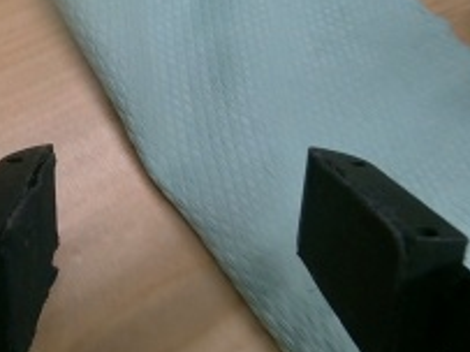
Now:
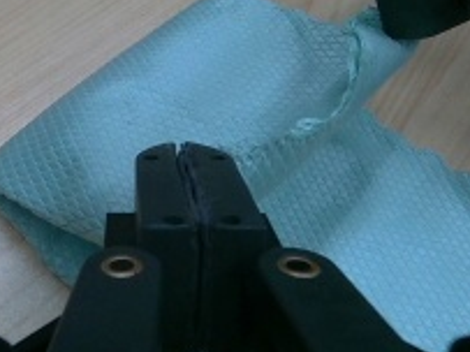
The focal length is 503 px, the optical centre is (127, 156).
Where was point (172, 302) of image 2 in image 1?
on the gripper
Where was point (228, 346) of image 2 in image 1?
on the gripper
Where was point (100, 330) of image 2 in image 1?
on the gripper
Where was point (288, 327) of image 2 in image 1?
on the gripper
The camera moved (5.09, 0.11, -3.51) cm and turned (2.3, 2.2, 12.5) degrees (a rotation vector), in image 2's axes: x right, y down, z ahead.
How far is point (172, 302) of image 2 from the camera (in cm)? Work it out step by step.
Match in image 1: it moves with the camera, so can't triangulate
Depth: about 7.6 cm
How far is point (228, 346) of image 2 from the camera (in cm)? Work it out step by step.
Match in image 1: it moves with the camera, so can't triangulate
Depth: about 7.6 cm
